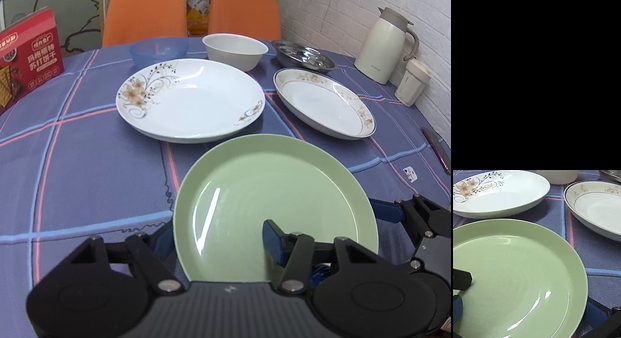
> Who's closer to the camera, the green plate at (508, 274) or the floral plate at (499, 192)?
green plate
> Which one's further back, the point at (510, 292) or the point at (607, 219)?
point at (607, 219)
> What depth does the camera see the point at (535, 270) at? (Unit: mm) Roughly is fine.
159
